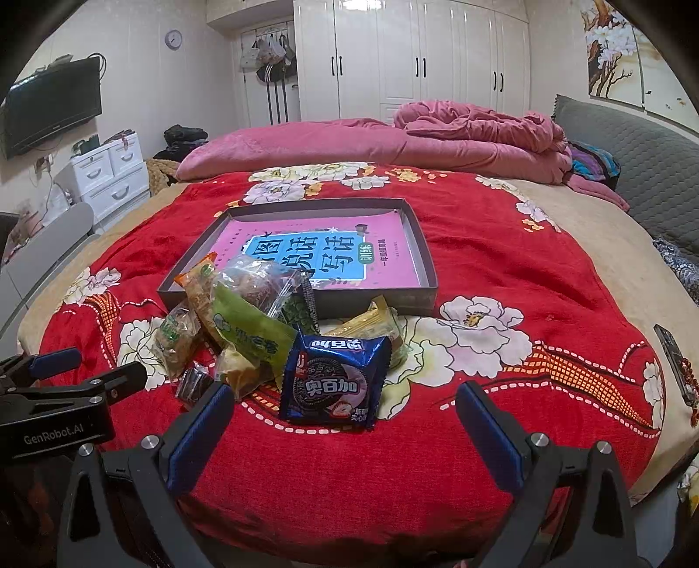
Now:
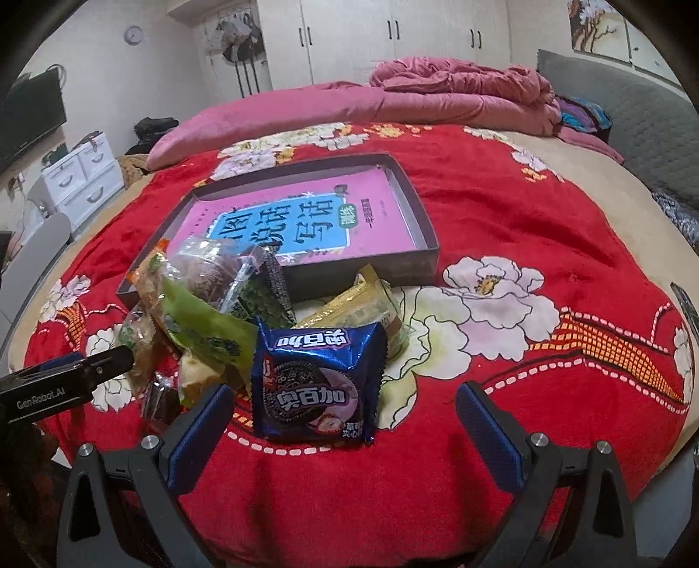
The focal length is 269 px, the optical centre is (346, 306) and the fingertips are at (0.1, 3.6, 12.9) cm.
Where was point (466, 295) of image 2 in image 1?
[455, 325]
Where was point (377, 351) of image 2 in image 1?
[383, 359]
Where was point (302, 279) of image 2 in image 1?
[326, 301]
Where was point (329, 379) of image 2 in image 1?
[347, 373]
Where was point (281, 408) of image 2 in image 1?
[306, 393]
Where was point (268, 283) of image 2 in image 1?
[303, 300]
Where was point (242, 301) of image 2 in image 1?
[284, 312]
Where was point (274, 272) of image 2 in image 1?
[308, 293]
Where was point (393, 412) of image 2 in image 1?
[391, 407]
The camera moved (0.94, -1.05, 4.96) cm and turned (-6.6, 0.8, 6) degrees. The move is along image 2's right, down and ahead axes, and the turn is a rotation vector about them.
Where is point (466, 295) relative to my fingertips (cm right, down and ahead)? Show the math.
In image 1: (455, 325)
Lens distortion: small
Without the rotation = (455, 325) rotated by (6.6, -0.8, -6) degrees = (451, 283)
Disparity in x = 451 - 466 = -15 px
Pixels from centre = 451 - 346 = 105 px
Depth = (focal length * move right - pixels from centre * move ahead) / disparity = (269 * 0.94 - 105 * 4.96) / (-15) = (252.86 - 520.8) / (-15) = -267.94 / (-15) = 17.9 cm
Right of the camera ~ 8.6 cm
Down from the camera ~ -0.8 cm
Offset = (right, down, depth) - fingertips = (8.6, -0.8, 17.9) - (0.1, 3.6, 12.9) = (8.5, -4.4, 5.0) cm
Between the fingers? no
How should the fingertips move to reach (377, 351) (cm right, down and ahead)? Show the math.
In image 1: (383, 359)
Lens distortion: small
Without the rotation = (383, 359) rotated by (6.6, -0.8, -6) degrees = (382, 324)
Disparity in y = 324 - 351 = -27 px
Pixels from centre = 324 - 306 = 18 px
Depth = (focal length * move down - pixels from centre * move ahead) / disparity = (269 * (-1.05) - 18 * 4.96) / (-27) = (-282.45 - 89.28) / (-27) = -371.73 / (-27) = 13.8 cm
Right of the camera = (x - centre x) * depth / focal length = (377 - 346) * 13.8 / 269 = 1.6 cm
Down from the camera = (y - centre y) * depth / focal length = (351 - 306) * 13.8 / 269 = 2.3 cm
Offset = (right, down, depth) - fingertips = (1.6, 2.3, 13.8) - (0.1, 3.6, 12.9) = (1.5, -1.3, 0.9) cm
Between the fingers? maybe
